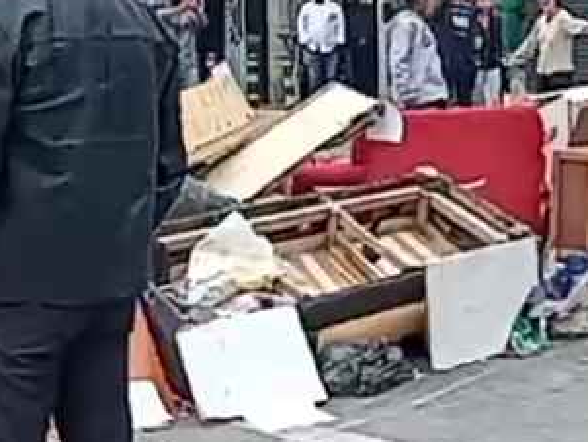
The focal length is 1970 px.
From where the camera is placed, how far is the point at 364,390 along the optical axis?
7736 millimetres

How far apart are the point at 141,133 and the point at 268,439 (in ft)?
10.2

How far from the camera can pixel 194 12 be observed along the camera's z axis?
20536 millimetres

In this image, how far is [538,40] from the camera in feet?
61.9

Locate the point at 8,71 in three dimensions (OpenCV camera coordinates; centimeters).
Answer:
(-57, -30, 398)

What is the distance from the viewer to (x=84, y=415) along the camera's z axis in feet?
14.0

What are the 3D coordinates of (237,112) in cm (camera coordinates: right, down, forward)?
(-31, -60, 1083)

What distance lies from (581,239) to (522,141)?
2.00ft

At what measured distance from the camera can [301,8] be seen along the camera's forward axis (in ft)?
76.7

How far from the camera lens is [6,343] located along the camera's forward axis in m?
4.09

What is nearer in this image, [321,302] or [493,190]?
[321,302]

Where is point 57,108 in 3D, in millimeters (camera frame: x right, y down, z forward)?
(-481, -229, 4034)

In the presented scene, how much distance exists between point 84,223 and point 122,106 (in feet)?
0.85

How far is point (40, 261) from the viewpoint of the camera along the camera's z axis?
4.04 meters

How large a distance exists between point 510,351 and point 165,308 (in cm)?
168

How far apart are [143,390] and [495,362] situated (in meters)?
1.65

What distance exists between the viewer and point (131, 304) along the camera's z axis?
13.9 ft

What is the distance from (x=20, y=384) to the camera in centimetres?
413

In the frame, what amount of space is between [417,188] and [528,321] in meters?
0.98
